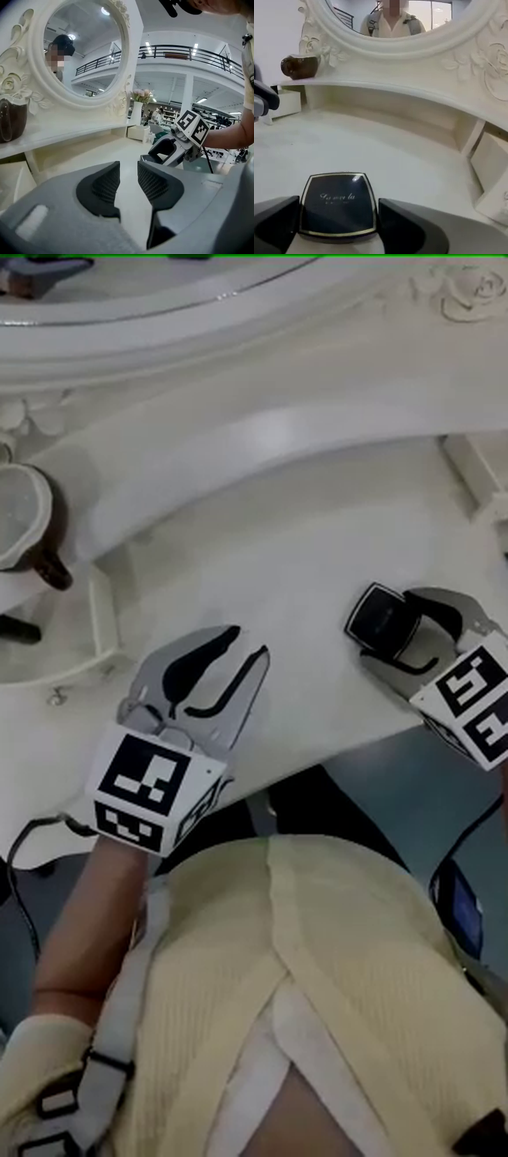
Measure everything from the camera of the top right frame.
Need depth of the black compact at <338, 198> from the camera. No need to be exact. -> Approximately 9 centimetres
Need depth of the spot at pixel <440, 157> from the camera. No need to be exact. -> Approximately 20 centimetres
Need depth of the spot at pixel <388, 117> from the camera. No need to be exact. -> Approximately 32 centimetres
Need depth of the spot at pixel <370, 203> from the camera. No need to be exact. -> Approximately 10 centimetres
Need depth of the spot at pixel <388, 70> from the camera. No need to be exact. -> Approximately 30 centimetres
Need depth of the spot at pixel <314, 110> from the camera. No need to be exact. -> Approximately 31 centimetres
